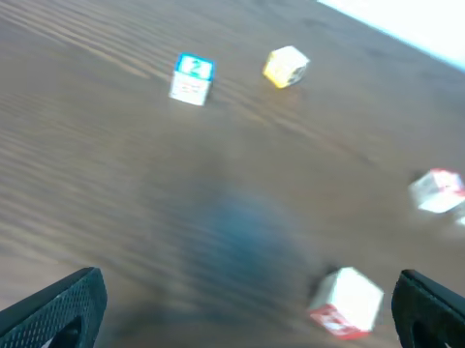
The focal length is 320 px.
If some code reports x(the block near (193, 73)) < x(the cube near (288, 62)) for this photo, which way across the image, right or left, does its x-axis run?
right
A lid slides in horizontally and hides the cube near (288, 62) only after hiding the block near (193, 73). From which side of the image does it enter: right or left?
left
